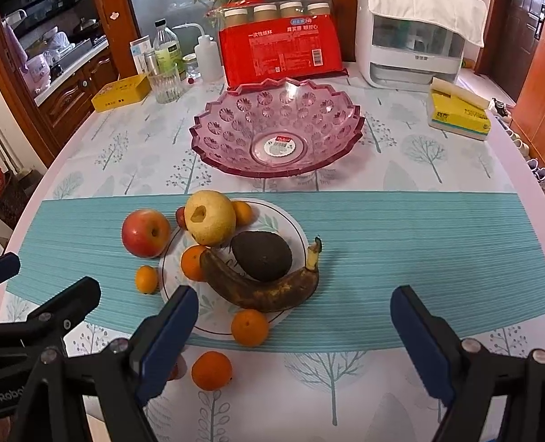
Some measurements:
- Could you check if point x=511, y=86 is closer to the camera than 70 cm?
= No
- I want to know how far point x=413, y=271 is from the camera. Use centimetres.
= 31.2
- Report the depth value at the plate near x=210, y=308. Use centimetres.
= 31.6
- Along the viewing direction, how far away is point x=73, y=210 in centimetres?
= 44.3
- How far back from the lens is point x=286, y=395 in centimetres?
= 24.9
- what's the real distance point x=511, y=86 to the plate near x=210, y=308
Use centimetres.
= 323.5
- How far off is point x=248, y=167 from whoever took this picture in centimetres?
= 42.1
- Give the depth of point x=509, y=203 relative to the camera. Use centimetres.
= 34.5
